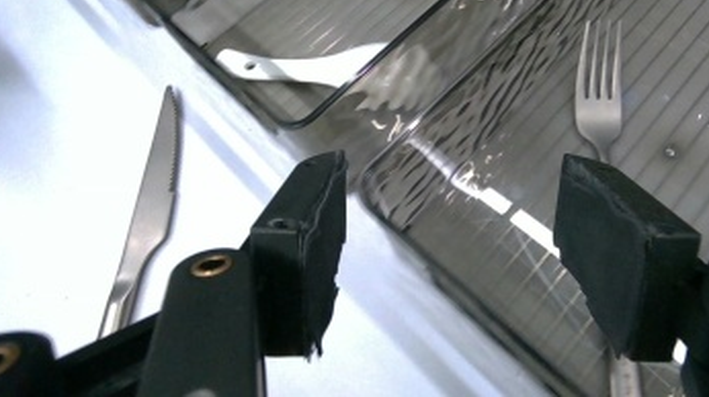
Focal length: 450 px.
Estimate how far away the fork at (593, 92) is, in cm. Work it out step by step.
Physical size ≈ 2.2 cm
Opposite edges: (576, 92), (619, 92)
Size in pixels = 619 − 576 = 43 px
Depth = focal length × physical size ÷ size in pixels = 450 × 2.2 ÷ 43 = 23.0 cm
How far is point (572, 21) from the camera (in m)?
0.228
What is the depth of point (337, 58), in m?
0.258
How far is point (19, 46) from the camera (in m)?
0.314
